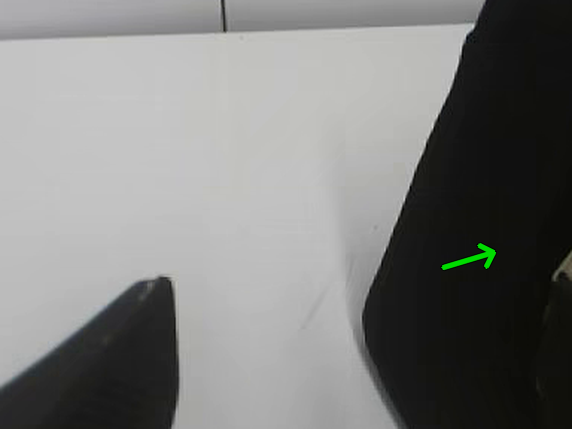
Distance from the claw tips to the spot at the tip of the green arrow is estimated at 102 millimeters.
